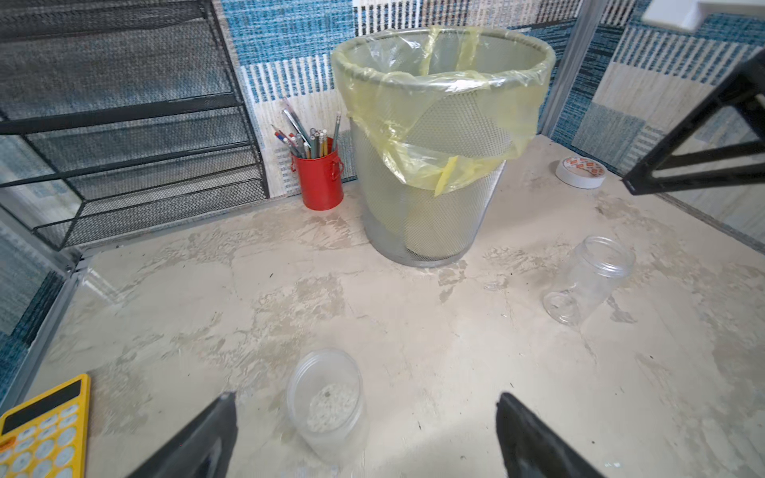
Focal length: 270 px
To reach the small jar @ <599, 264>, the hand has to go right.
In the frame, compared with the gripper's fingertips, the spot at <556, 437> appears lower.
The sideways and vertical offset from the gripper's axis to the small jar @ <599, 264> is 10.6 in to the right and 3.4 in down.
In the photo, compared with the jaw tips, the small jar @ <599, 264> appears higher.
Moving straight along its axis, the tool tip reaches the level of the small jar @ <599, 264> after 7.9 in.
